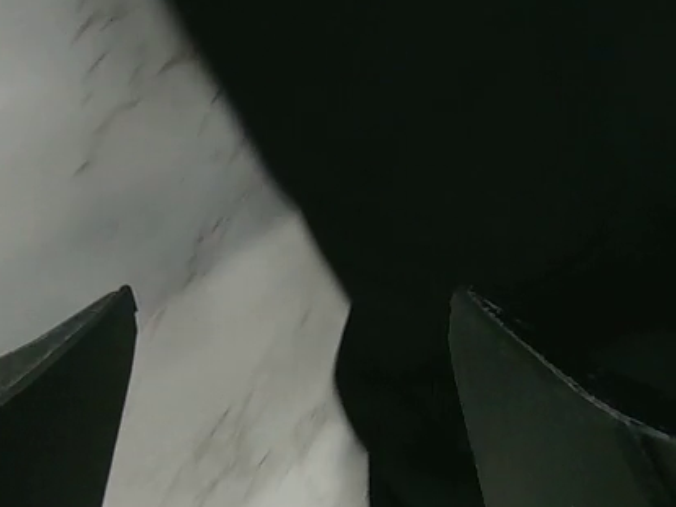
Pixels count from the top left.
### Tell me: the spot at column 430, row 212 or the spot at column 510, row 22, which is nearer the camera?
The nearer to the camera, of the spot at column 430, row 212 and the spot at column 510, row 22, is the spot at column 510, row 22.

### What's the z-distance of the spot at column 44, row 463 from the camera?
The distance from the camera to the spot at column 44, row 463 is 9.4 cm.

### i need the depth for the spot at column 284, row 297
In this image, the depth of the spot at column 284, row 297 is roughly 21.6 cm.

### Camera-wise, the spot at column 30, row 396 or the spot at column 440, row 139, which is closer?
Comparing how far the spot at column 30, row 396 and the spot at column 440, row 139 are from the camera, the nearer is the spot at column 30, row 396.

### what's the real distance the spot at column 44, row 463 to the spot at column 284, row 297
Straight-line distance, the spot at column 44, row 463 to the spot at column 284, row 297: 12.6 cm.

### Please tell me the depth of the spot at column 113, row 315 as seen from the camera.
Seen from the camera, the spot at column 113, row 315 lies at a depth of 12.8 cm.

